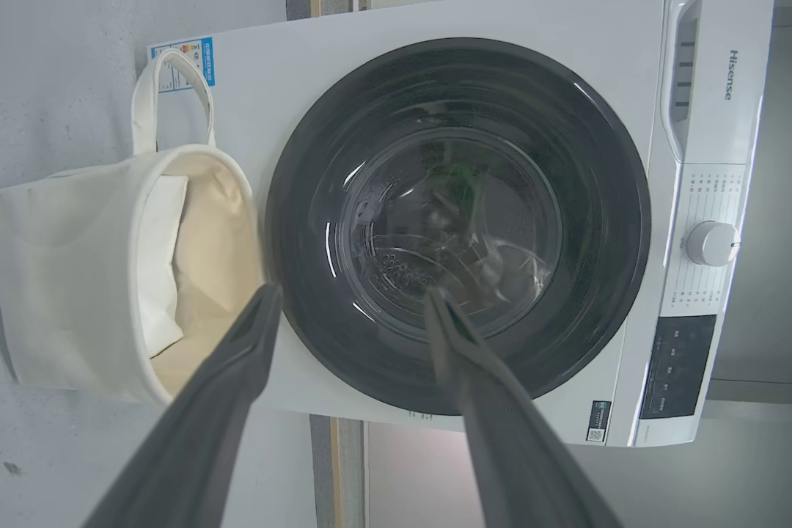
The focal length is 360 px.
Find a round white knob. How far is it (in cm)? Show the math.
Position in the image: (710, 241)
Edge pixels: (687, 239), (733, 247)
Apparent size = √((733 − 687)² + (247 − 239)²) = 47 px
Real size ≈ 5.5 cm
Depth = focal length × real size ÷ apparent size = 360 × 5.5 ÷ 47 = 42.1 cm
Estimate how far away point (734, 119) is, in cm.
40.0
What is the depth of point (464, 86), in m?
0.431
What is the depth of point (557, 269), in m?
0.453
